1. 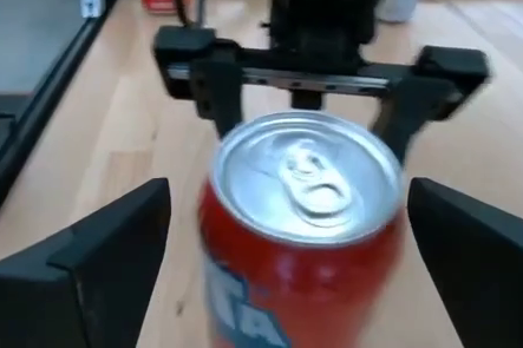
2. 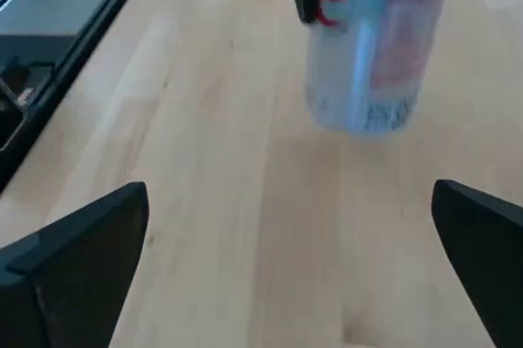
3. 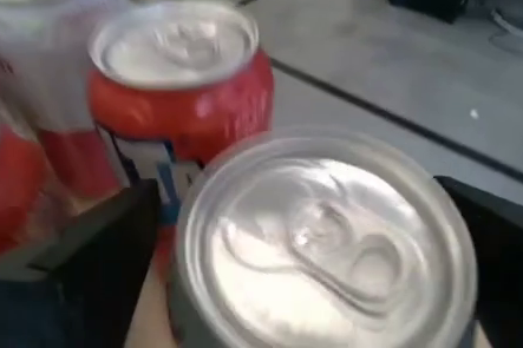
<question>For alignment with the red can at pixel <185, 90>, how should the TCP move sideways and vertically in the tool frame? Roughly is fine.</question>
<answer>Left 31 millimetres, up 29 millimetres</answer>
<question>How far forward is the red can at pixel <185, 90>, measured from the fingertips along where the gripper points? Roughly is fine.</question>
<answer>16 millimetres</answer>
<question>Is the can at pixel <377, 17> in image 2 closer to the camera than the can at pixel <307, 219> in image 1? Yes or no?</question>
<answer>No</answer>
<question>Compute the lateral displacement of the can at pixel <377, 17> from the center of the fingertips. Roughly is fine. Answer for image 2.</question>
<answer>Right 47 millimetres</answer>
